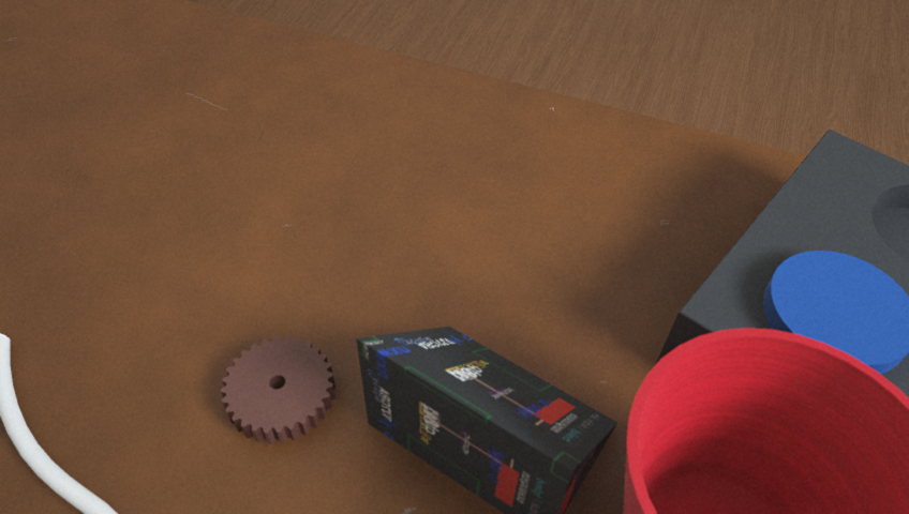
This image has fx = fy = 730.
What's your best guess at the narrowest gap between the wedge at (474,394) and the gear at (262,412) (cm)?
1.6 cm
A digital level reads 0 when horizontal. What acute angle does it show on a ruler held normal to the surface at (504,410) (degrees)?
43°
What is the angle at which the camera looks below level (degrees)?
50°
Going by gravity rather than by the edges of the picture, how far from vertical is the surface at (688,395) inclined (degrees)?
11°
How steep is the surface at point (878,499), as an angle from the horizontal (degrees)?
80°
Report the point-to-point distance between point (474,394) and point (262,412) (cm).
8.9 cm
